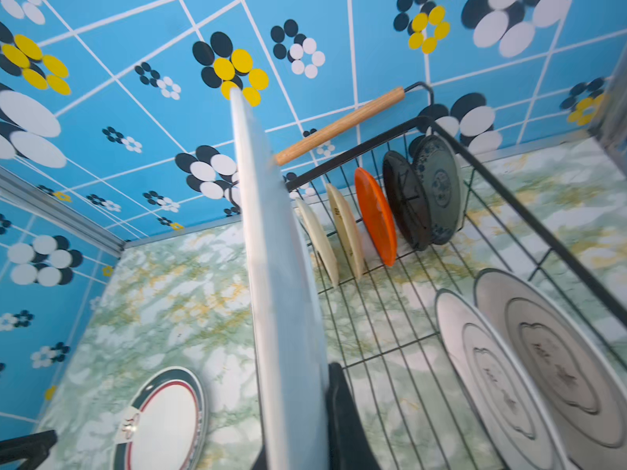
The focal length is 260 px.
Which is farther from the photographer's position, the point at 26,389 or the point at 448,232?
the point at 26,389

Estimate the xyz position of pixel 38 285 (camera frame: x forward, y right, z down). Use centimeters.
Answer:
(61.5, -66.5, 11.4)

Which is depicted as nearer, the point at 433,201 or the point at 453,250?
the point at 433,201

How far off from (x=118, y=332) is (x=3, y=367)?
0.228 m

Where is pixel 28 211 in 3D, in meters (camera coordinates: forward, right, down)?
(0.614, -0.694, -0.053)

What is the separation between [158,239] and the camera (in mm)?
720

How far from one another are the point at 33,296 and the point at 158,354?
37.7 centimetres

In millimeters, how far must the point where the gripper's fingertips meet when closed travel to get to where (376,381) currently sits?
318

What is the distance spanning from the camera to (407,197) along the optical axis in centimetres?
36.5

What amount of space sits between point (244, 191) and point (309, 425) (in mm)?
56

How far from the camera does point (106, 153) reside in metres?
0.540

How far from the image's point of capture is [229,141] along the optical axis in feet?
1.702

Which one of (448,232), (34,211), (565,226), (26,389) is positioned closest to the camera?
(448,232)

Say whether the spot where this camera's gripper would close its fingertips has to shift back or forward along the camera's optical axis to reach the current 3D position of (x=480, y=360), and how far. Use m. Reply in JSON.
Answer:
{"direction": "forward", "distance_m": 0.165}

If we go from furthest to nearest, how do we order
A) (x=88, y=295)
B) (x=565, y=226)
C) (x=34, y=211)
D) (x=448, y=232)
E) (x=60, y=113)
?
(x=88, y=295) → (x=34, y=211) → (x=60, y=113) → (x=565, y=226) → (x=448, y=232)

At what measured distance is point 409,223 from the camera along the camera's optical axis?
0.377 m

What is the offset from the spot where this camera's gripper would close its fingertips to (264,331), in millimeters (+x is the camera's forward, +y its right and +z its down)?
(-38, -8, -29)

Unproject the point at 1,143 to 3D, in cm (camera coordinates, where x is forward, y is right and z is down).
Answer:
(52.5, -65.3, -17.8)

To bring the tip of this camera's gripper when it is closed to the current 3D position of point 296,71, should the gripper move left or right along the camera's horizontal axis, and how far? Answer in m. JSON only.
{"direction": "left", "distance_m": 0.025}

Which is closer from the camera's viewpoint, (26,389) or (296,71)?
(296,71)

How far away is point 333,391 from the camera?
0.080 metres

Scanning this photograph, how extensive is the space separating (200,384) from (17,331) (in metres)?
0.493

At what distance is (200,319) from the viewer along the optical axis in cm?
52.5

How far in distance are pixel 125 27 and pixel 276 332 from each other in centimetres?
50.4

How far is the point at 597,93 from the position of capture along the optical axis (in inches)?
17.16

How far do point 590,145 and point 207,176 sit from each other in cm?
71.1

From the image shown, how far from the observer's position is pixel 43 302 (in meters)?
0.618
